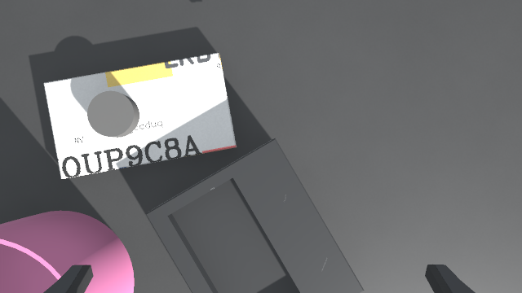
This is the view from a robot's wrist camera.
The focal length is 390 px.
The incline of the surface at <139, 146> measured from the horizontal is 0°.
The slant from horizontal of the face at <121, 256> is 89°.
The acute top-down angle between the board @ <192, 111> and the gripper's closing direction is 10°.
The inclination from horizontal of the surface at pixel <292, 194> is 0°.
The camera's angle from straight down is 2°.
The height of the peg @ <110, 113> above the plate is 0.9 cm.
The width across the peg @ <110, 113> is 2.0 cm.
